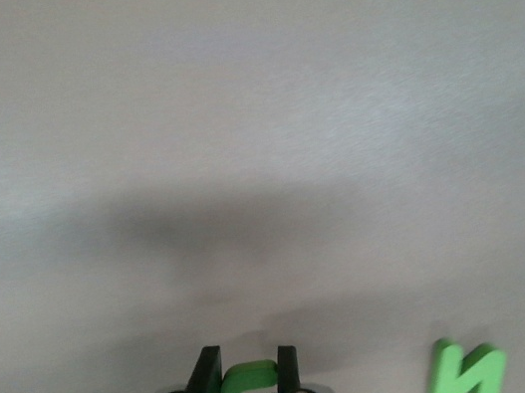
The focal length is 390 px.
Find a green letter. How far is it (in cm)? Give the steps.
Location: (476, 376)
Opposite edges: (431, 372), (502, 381)
Span in the image = sqrt((502 - 431)^2 + (381 - 372)^2) = 72 px
Physical span ≈ 3.3 cm
Depth = focal length * physical span / span in the image = 390 * 3.3 / 72 = 17.9 cm
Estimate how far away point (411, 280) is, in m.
0.182
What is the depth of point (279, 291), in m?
0.184
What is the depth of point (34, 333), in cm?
18.8
